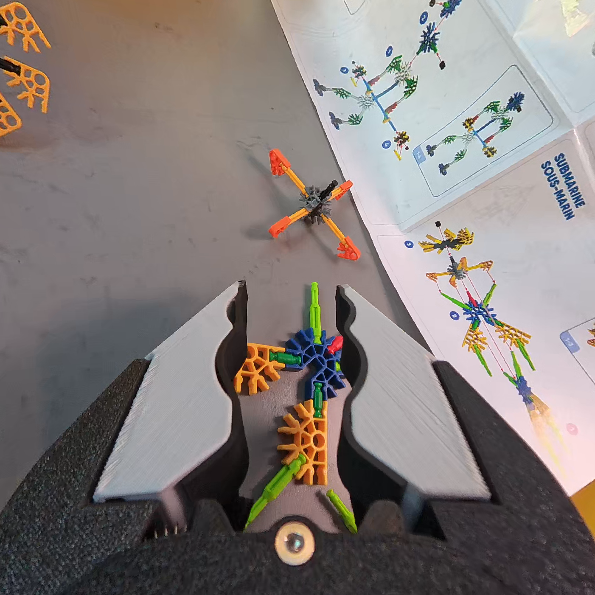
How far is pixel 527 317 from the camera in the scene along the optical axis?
22.4 centimetres

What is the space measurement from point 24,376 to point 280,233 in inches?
5.41

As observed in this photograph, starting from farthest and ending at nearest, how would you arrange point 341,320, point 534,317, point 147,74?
point 534,317, point 147,74, point 341,320

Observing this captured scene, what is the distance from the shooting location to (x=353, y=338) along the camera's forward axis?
0.103m

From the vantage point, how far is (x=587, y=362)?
21.0 centimetres

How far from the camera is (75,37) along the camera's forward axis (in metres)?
0.189

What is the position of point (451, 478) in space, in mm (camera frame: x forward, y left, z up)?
(63, -29, -35)

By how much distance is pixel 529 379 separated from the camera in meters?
0.207

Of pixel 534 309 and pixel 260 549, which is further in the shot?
pixel 534 309

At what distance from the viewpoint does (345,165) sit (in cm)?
25.7

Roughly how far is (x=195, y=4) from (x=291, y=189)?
0.481 feet

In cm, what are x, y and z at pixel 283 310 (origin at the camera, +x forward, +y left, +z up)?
(18.2, 0.7, -0.8)

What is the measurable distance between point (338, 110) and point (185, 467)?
0.935 feet

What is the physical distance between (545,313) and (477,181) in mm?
96

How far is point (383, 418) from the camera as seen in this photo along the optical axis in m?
0.075

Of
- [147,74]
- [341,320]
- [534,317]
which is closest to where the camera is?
[341,320]

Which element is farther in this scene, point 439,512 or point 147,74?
point 147,74

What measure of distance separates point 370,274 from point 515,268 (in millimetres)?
99

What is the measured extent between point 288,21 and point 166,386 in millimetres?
322

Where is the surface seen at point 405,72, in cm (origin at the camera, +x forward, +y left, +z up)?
(27.4, -8.1, 16.8)

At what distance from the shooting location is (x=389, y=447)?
0.069m

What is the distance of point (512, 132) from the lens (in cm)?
22.4
